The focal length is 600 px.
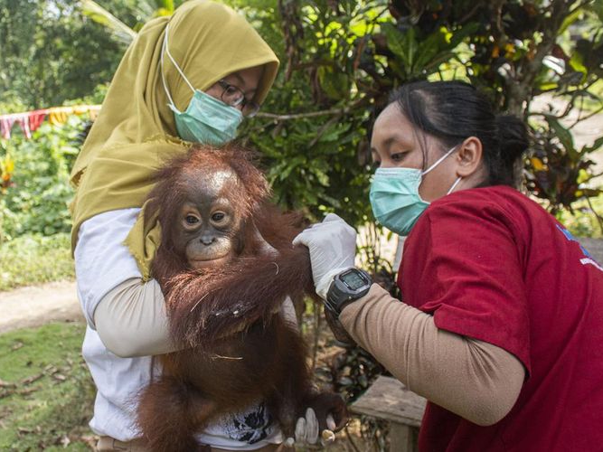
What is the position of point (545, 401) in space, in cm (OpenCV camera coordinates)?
(55, 39, 134)

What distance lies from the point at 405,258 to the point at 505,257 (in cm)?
28

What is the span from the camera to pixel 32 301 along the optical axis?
737 centimetres

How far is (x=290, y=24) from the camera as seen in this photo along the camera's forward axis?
127 inches

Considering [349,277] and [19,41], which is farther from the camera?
[19,41]

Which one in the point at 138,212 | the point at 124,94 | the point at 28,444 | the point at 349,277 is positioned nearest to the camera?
the point at 349,277

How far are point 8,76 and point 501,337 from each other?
22007mm

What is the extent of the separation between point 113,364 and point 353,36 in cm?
259

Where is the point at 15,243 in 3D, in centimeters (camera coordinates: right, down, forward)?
(-433, 27, 919)

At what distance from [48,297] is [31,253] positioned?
64.1 inches

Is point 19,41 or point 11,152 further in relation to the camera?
point 19,41

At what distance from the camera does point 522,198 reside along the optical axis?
146cm

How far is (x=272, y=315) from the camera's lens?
175 cm

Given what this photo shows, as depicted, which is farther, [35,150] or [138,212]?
[35,150]

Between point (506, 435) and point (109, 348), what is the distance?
973 millimetres

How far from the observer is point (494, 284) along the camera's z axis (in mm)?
1207

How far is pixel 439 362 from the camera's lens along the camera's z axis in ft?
3.89

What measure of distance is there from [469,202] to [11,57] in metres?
21.3

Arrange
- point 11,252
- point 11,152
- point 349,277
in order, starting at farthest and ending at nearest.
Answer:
1. point 11,152
2. point 11,252
3. point 349,277

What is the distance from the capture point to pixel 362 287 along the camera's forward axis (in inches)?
53.0

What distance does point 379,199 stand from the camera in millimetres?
1863

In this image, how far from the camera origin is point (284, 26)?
323 centimetres

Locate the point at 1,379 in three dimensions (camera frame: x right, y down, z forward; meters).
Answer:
(-2.61, 1.33, 5.27)
